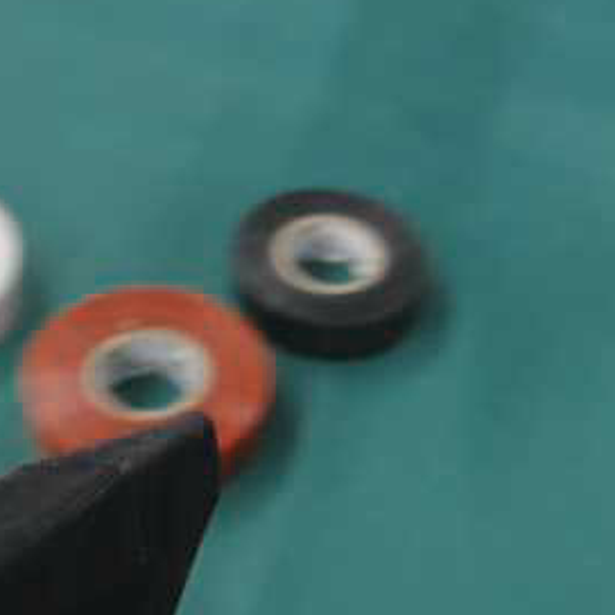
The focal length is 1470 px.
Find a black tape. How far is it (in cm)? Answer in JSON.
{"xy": [328, 322], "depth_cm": 46.0}
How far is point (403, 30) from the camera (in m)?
0.589
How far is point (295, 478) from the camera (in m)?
0.441
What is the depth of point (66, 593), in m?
0.114
